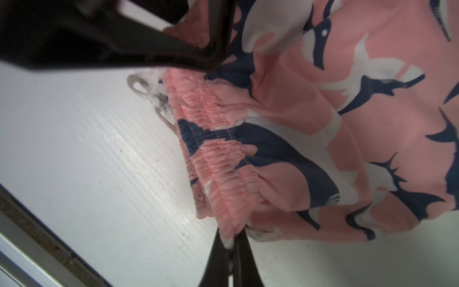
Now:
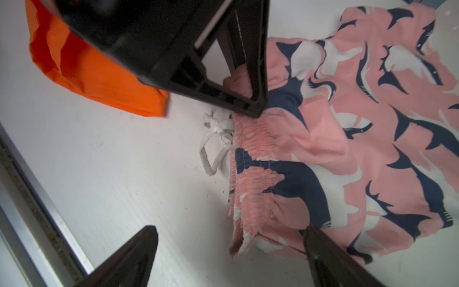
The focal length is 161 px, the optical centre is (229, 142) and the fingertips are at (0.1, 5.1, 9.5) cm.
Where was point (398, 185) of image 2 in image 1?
[426, 160]
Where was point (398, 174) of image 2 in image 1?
[433, 148]
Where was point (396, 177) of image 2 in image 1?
[429, 150]
